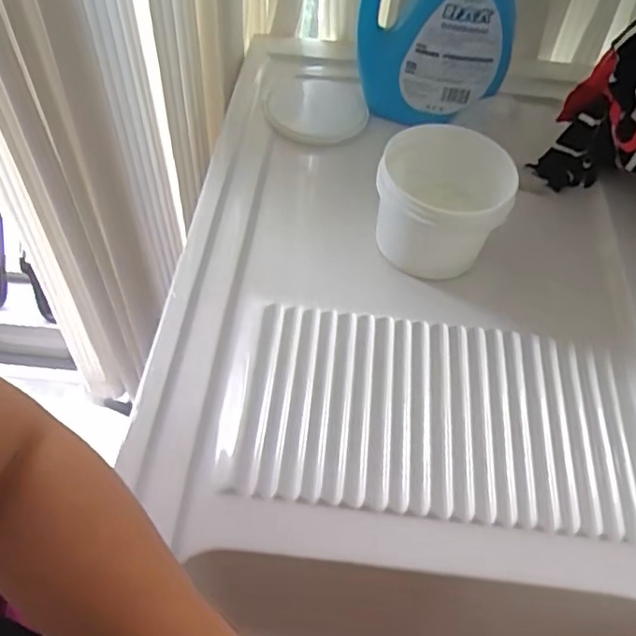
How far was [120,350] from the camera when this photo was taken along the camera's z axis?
3.817ft

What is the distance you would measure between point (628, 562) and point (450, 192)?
0.34m

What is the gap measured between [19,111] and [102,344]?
471 millimetres

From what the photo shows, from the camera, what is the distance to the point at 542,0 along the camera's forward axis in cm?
67.3

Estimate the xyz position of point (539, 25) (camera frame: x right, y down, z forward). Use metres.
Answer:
(0.251, -0.332, 0.712)

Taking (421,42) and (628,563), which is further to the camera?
(421,42)

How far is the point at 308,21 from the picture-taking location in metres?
1.06

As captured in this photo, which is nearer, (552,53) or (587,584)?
(587,584)

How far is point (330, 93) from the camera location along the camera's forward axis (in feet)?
2.68

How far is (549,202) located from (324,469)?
0.36 m

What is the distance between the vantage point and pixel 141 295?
40.53 inches

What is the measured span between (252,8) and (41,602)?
28.33 inches

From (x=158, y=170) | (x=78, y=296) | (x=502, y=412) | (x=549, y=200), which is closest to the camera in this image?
(x=502, y=412)

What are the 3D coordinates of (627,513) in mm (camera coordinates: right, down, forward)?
(265, 168, 539)

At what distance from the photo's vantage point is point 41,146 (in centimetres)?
85.7

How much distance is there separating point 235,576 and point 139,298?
674 millimetres

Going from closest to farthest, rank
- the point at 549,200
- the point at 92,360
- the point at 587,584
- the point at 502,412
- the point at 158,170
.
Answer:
the point at 587,584
the point at 502,412
the point at 549,200
the point at 158,170
the point at 92,360

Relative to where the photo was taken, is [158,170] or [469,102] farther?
[158,170]

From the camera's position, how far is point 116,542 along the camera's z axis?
32.2cm

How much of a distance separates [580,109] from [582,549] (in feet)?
1.35

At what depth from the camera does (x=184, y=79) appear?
78.3 centimetres

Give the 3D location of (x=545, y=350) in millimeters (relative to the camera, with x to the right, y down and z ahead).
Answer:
(197, 28, 542)

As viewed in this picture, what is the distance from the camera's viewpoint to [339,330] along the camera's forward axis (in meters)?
0.57
